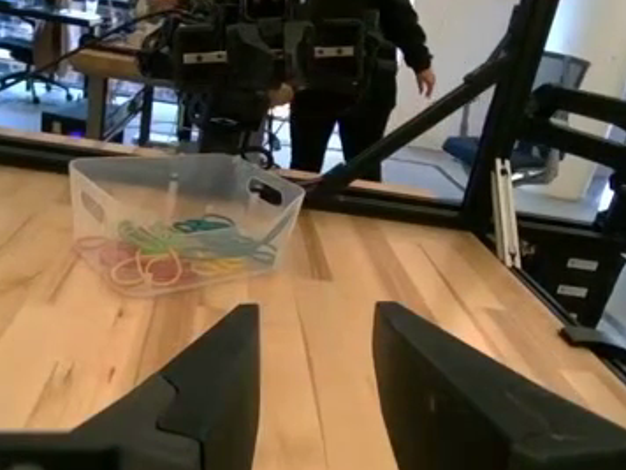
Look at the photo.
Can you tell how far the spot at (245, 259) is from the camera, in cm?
54.2
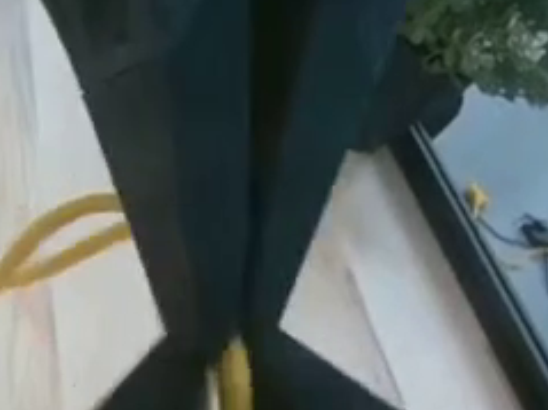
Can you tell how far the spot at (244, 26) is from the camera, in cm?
8.3
